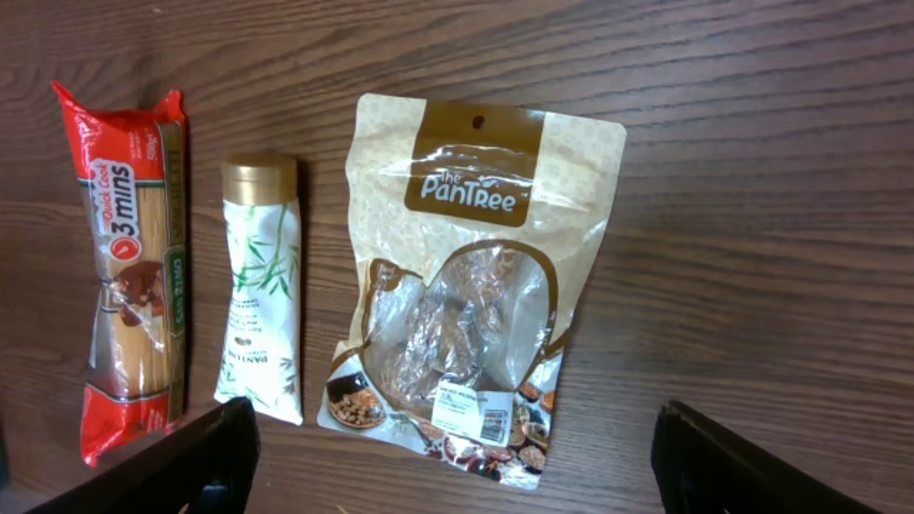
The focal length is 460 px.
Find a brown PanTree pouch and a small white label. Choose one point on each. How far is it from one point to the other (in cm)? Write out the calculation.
Brown PanTree pouch: pixel (483, 179), depth: about 25.9 cm
Small white label: pixel (471, 413), depth: about 28.4 cm
Gap in the image plane: about 14.0 cm
Depth gap = 28.4 - 25.9 = 2.5 cm
Straight-line distance = sqrt(gap in the image plane^2 + depth gap^2) = sqrt(14.0^2 + 2.5^2) = 14.2 cm
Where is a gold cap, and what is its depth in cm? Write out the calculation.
Position in the image: (259, 172)
Opposite edges: (223, 178), (296, 178)
Size in the image = 296 - 223 = 73 px
Real size: about 4.5 cm
Depth = focal length * real size / size in the image = 460 * 4.5 / 73 = 28.4 cm
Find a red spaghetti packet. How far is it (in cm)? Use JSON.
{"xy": [129, 143], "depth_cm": 32.7}
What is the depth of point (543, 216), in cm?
25.6
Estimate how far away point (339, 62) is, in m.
0.303
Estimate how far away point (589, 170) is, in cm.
25.2
